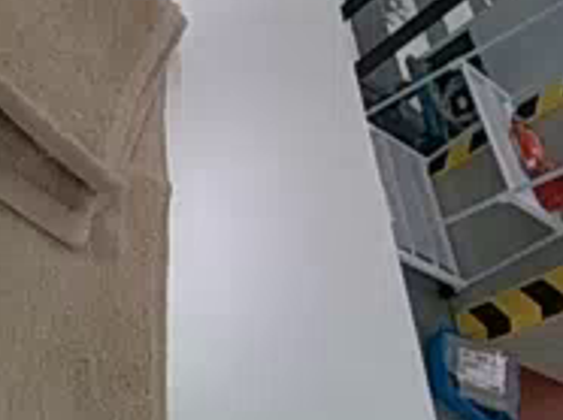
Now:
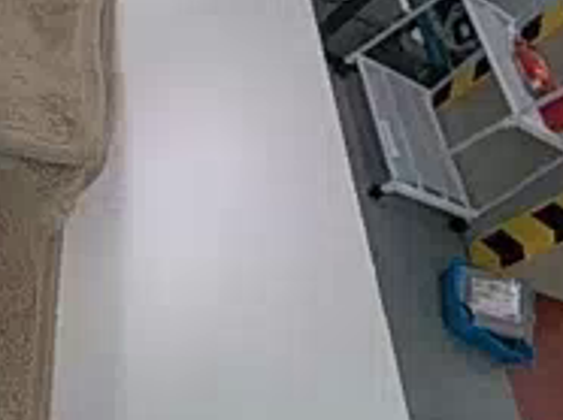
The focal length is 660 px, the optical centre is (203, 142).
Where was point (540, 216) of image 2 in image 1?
[528, 291]
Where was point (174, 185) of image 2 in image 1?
[259, 263]
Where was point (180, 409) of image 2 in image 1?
out of view
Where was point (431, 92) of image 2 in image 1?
[427, 160]
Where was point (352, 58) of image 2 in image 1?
hidden
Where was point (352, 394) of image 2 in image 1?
out of view
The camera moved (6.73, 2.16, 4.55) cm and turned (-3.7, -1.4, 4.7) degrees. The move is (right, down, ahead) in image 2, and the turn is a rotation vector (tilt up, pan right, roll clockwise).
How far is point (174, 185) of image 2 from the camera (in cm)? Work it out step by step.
Match in image 1: (259, 263)
Lens distortion: small
Corrected for the turn = (259, 263) rotated by (3.7, 1.4, -4.7) degrees = (283, 214)
Disparity in x = 283 − 174 = 109 px
Pixels from centre = 283 − 203 = 80 px
Depth = (focal length × move right − pixels from centre × move ahead) / disparity = (660 × 6.73 − 80 × 4.55) / 109 = (4441.8 − 364) / 109 = 4077.8 / 109 = 37.4 cm
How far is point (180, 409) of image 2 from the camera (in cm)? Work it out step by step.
Match in image 1: out of view, so can't triangulate
Depth by eye ≈ 29.9 cm
